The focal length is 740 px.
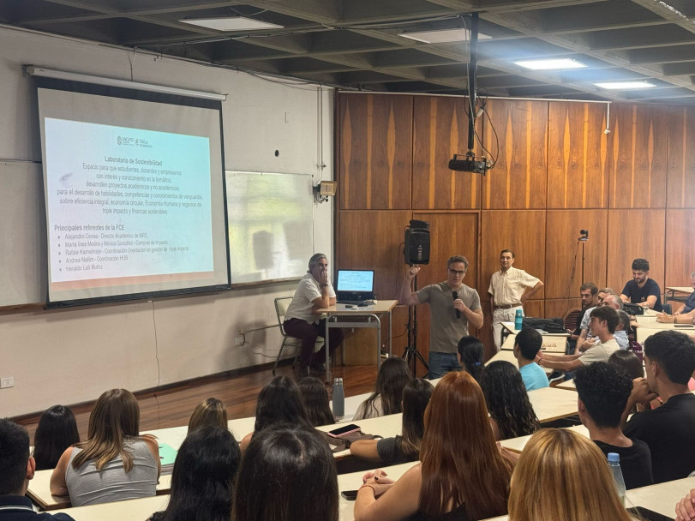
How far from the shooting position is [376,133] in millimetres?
9258

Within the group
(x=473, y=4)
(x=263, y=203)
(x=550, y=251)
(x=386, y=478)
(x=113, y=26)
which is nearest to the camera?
(x=386, y=478)

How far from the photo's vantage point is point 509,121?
9719 millimetres

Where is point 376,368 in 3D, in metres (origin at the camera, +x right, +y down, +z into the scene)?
(0.34, 1.25, 8.54)

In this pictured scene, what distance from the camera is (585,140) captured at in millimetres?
10094

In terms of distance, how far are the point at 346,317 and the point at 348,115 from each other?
8.66 ft

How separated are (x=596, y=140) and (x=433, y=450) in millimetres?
8736

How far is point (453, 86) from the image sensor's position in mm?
9250

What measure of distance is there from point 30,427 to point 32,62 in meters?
3.01

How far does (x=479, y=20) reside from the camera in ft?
20.0

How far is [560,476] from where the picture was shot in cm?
161

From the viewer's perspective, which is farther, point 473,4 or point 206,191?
point 206,191

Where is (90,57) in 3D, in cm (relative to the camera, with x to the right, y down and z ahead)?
(-230, -182, 661)

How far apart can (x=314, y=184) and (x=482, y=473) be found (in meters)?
7.04

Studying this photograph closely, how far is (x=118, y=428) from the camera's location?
3.07m

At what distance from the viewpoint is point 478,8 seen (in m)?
5.55

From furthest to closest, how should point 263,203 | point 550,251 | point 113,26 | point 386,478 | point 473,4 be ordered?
point 550,251 > point 263,203 > point 113,26 > point 473,4 > point 386,478

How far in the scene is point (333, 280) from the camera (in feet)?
30.7

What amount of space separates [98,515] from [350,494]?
920 millimetres

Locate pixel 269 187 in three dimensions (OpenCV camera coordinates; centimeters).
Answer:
(-90, -84, 850)

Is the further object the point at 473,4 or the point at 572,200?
the point at 572,200

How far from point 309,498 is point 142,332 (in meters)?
6.10
